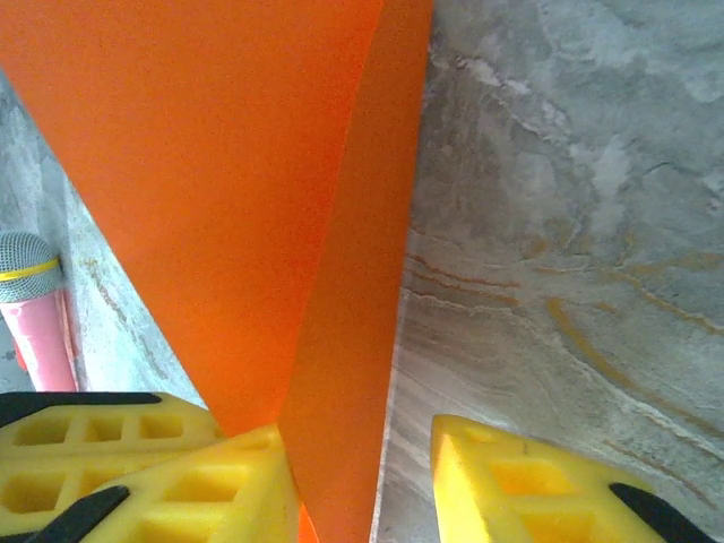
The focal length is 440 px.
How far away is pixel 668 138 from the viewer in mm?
71

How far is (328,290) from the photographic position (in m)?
0.088

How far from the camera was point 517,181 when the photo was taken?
89 millimetres

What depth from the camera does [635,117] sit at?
7.3 centimetres

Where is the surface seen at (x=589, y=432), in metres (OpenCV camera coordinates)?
(0.045, 0.032, 0.088)

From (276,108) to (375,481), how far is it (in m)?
0.095

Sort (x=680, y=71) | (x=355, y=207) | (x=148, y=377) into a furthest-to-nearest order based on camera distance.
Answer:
(x=148, y=377)
(x=355, y=207)
(x=680, y=71)

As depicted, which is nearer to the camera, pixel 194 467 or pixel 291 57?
pixel 194 467

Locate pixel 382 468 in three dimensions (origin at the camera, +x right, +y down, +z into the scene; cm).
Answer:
(0.6, 5.9, 13.2)

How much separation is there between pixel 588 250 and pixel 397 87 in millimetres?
50

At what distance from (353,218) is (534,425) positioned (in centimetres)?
5.9

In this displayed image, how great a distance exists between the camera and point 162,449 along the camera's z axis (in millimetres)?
104

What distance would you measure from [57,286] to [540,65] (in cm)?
38.7

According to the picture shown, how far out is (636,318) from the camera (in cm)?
7.8

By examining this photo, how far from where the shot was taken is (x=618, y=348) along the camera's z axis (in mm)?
81

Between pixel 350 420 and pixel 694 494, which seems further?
pixel 350 420

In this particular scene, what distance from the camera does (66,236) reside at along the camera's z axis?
12.77 inches
